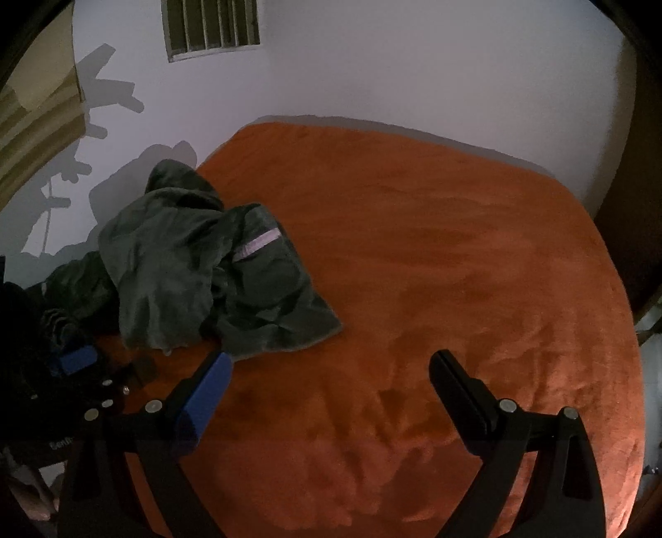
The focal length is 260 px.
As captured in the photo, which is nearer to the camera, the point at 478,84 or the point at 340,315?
the point at 340,315

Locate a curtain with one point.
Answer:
(32, 123)

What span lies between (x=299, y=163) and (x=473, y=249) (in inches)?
21.04

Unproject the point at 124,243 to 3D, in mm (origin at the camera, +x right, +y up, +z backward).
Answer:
(-313, 51, -294)

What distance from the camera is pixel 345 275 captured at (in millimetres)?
427

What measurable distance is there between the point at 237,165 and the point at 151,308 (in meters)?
0.598

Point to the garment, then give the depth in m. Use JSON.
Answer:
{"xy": [198, 269], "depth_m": 0.320}

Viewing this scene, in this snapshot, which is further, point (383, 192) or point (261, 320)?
point (383, 192)

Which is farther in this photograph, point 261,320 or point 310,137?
point 310,137

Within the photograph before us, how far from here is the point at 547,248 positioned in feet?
1.496

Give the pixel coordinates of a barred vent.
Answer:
(213, 25)

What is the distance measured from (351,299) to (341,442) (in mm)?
214

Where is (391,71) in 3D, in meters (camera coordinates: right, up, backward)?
(0.251, 0.843, -0.775)

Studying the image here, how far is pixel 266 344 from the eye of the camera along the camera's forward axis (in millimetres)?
324

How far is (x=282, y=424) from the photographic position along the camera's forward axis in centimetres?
27.3

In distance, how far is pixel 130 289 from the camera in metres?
0.287

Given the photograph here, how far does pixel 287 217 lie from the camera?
1.745ft

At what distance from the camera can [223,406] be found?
28.3 cm

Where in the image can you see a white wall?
(413, 62)

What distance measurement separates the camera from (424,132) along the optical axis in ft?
3.055

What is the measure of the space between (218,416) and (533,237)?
74.0 centimetres
